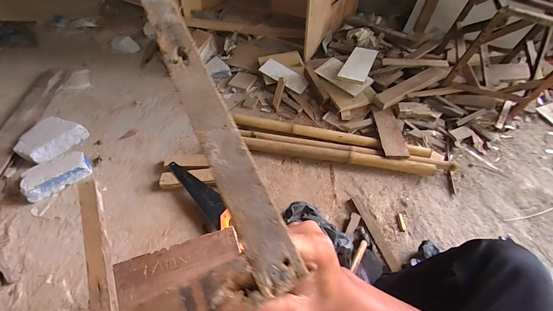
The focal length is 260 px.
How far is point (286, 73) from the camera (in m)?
1.331
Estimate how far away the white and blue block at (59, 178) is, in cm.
98.2
